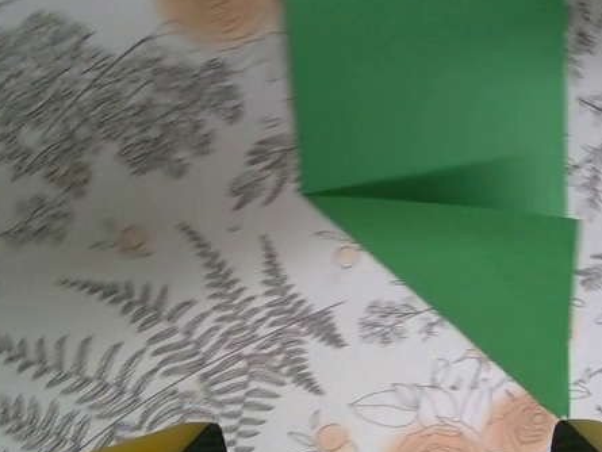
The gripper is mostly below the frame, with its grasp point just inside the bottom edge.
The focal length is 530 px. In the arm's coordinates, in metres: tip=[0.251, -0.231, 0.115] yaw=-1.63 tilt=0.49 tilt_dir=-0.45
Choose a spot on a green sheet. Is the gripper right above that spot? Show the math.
Green sheet: at (425, 29)
Where the gripper would land: (331, 346)
Offset right in the image ≈ 0.036 m
Offset up in the image ≈ 0.116 m
Image right, in the arm's axes = (cos(yaw), sin(yaw)) = (cos(-1.63), sin(-1.63)) = (-0.059, -0.998)
Image up, in the arm's axes = (-sin(yaw), cos(yaw)) = (0.998, -0.059)
Move = offset right × image right + offset up × image up = 0.036 × (-0.059, -0.998) + 0.116 × (0.998, -0.059) = (0.114, -0.043) m
Target = tip + move = (0.251, -0.231) + (0.114, -0.043) = (0.365, -0.274) m
Length of the move = √(0.114² + (-0.043)²) = 0.122 m
Lined up (within 0.02 m)? 0.122 ≥ 0.02, so no
